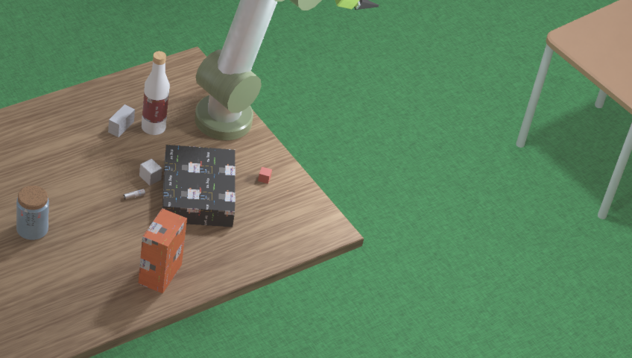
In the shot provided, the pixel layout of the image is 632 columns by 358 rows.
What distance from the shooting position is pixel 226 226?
3.71 meters

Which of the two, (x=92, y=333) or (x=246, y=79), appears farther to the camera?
(x=246, y=79)

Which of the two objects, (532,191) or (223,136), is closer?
(223,136)

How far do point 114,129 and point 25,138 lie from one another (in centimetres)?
21.4

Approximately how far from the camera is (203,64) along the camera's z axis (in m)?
3.85

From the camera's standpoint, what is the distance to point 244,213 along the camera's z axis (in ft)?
12.31

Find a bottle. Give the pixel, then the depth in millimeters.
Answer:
(156, 97), 3815 millimeters

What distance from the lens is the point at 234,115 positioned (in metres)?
3.91

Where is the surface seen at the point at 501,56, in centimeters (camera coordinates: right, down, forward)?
(64.7, -42.8, 555.1)

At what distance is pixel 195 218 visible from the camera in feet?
12.11

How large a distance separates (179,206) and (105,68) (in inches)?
65.39

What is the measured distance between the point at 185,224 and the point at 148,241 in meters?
0.10

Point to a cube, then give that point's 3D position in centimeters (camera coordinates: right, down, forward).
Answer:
(264, 175), at (-12.3, -0.8, 381.8)

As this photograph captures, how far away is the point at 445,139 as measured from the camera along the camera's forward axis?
5.20 m

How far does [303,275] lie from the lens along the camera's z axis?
4.69 meters

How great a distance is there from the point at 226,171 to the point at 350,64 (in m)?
1.71

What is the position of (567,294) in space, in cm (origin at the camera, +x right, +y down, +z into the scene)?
(75.7, 34.7, 478.3)

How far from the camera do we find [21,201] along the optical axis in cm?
352.9
